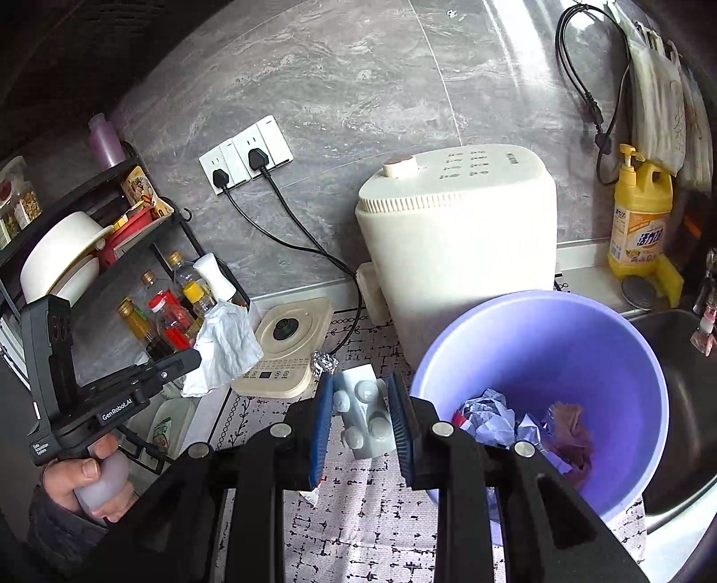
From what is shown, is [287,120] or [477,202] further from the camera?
[287,120]

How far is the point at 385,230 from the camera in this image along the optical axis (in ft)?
0.753

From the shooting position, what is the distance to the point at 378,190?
0.791 ft

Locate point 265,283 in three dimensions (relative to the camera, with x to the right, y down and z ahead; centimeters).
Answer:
(-20.5, -5.3, 58.8)

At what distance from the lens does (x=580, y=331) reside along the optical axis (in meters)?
0.183

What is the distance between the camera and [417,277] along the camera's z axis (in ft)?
0.807

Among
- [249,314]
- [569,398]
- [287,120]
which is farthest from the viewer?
[249,314]

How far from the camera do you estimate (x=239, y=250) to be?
536 millimetres

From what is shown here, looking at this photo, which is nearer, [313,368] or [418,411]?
[418,411]

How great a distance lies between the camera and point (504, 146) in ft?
0.841

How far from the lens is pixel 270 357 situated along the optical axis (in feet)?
1.569

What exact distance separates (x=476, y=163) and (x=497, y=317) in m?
0.155

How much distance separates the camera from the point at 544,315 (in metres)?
0.200

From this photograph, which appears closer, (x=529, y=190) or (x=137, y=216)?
(x=529, y=190)

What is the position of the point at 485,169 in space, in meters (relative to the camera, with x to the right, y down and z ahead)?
(0.114, -0.124, 0.206)

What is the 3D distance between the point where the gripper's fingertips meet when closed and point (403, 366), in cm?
28.4

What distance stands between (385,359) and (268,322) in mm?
279

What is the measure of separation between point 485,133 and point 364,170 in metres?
0.199

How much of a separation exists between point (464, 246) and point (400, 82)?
0.936 feet

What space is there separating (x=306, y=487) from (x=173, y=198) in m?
0.625

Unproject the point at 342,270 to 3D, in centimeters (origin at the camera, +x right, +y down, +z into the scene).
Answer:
(-3.1, -7.3, 53.3)

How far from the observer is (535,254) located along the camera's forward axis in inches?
7.68

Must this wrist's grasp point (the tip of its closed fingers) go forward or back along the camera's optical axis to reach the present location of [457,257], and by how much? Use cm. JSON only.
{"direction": "forward", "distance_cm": 8.4}

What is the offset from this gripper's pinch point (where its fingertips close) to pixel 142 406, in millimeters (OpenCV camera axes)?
(-146, 30, 5)

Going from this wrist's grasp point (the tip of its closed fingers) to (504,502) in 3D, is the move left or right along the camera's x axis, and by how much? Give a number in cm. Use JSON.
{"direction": "right", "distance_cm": 3.8}

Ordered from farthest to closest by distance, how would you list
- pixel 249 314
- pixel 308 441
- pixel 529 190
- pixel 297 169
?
pixel 249 314 → pixel 297 169 → pixel 529 190 → pixel 308 441

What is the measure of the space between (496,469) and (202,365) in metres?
0.221
